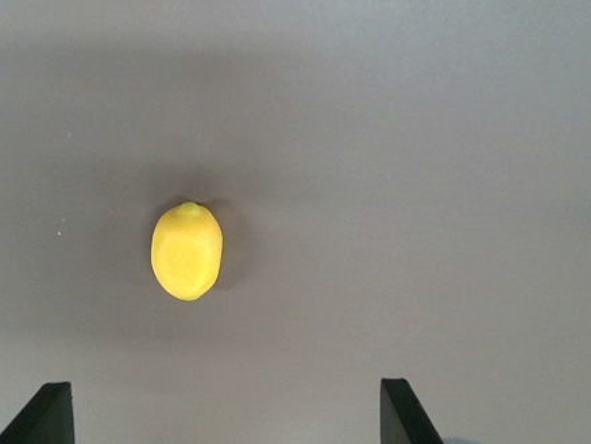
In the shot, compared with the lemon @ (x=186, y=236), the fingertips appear lower.
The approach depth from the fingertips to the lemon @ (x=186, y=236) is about 281 millimeters.
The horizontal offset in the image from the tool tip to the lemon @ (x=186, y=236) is 49 millimeters to the left.
